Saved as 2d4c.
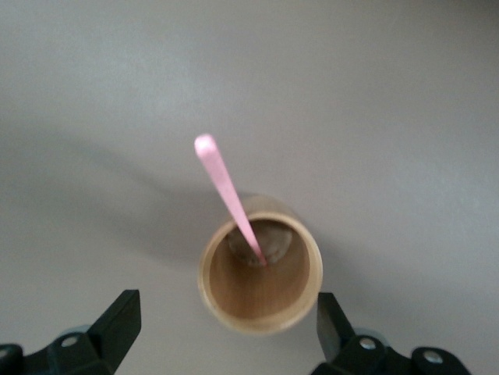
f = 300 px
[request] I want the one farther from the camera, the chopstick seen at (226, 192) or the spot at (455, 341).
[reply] the spot at (455, 341)
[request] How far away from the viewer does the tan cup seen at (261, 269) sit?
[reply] roughly 30.2 centimetres
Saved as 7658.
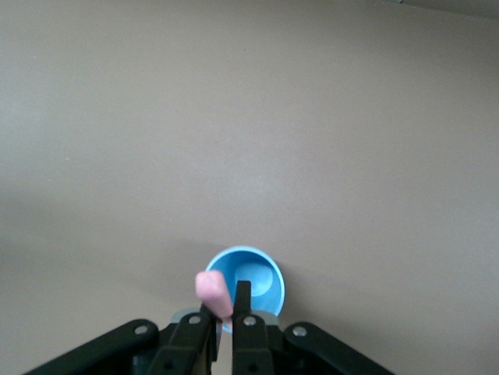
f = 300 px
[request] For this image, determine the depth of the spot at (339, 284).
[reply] roughly 36.9 centimetres
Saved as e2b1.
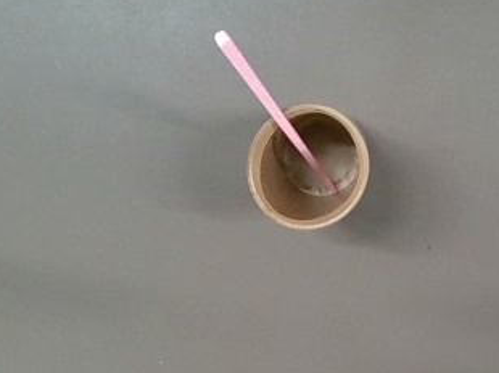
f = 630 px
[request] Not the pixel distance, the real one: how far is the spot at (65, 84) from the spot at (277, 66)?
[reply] roughly 18.2 centimetres
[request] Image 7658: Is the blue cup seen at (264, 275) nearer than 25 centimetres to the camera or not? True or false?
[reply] false
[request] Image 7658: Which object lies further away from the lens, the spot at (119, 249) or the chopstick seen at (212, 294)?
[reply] the spot at (119, 249)
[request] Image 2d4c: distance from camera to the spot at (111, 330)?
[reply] roughly 11.9 centimetres
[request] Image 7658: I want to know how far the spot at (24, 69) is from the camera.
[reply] roughly 46.2 centimetres
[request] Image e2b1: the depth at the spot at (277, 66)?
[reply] roughly 53.6 centimetres
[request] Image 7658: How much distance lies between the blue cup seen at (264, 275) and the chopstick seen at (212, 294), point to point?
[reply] roughly 26.6 centimetres
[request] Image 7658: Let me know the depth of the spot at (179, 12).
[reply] roughly 44.4 centimetres
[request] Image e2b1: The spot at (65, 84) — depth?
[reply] roughly 57.3 centimetres
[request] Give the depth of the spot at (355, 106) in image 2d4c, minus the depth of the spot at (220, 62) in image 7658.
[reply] -11.8 centimetres
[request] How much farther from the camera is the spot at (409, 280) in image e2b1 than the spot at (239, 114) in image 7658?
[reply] 12.2 centimetres
